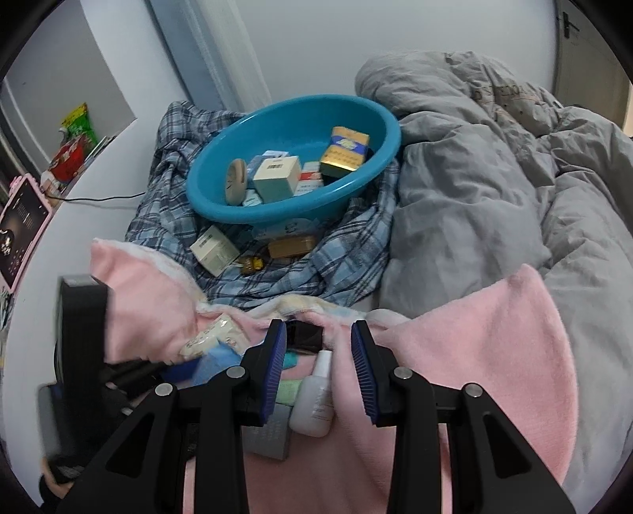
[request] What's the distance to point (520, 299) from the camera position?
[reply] Estimated at 12.6 centimeters.
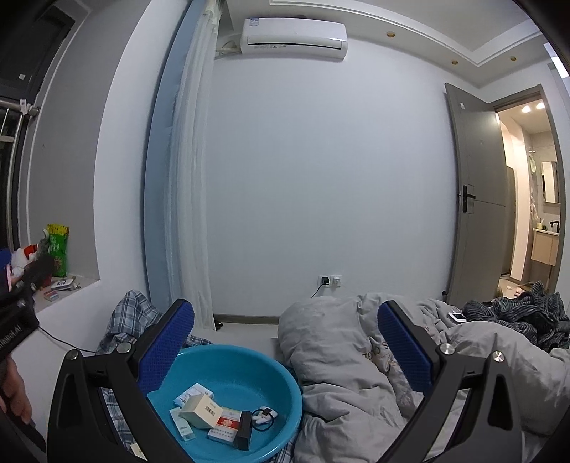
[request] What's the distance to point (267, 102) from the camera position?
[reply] Estimated at 135.3 centimeters.
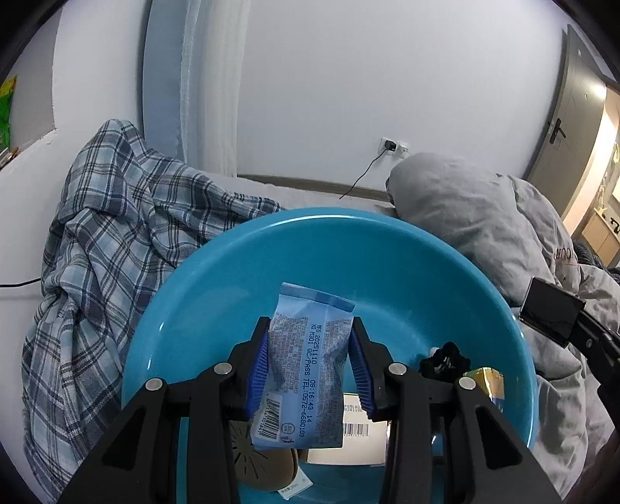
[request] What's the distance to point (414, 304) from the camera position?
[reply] Estimated at 26.4 centimeters.
